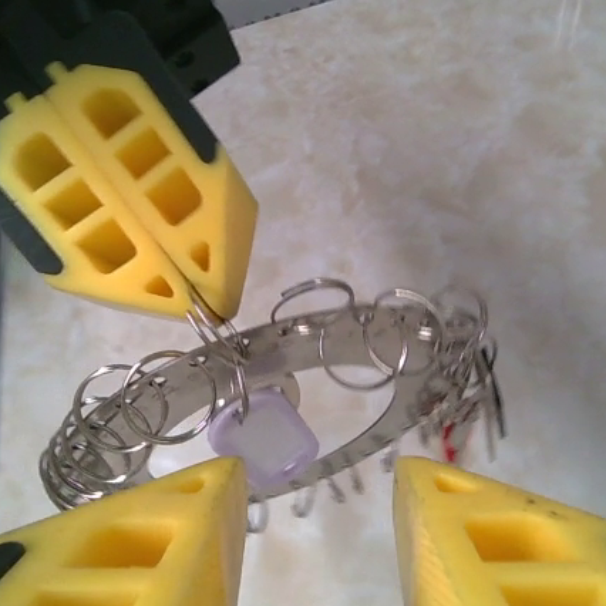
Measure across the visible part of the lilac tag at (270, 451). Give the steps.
Actual span ≈ 2.3 cm
Endpoints: (234, 402), (291, 479)
Span in pixels = √((291 − 234)² + (479 − 402)²) = 96 px
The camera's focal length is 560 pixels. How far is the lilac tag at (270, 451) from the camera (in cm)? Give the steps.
Distance = focal length × actual span / span in pixels = 560 × 2.3 / 96 = 13.4 cm
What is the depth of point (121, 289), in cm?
12.5
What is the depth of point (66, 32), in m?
0.121
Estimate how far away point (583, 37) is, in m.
0.536
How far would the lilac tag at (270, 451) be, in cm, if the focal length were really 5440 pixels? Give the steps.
Distance = focal length × actual span / span in pixels = 5440 × 2.3 / 96 = 130.3 cm
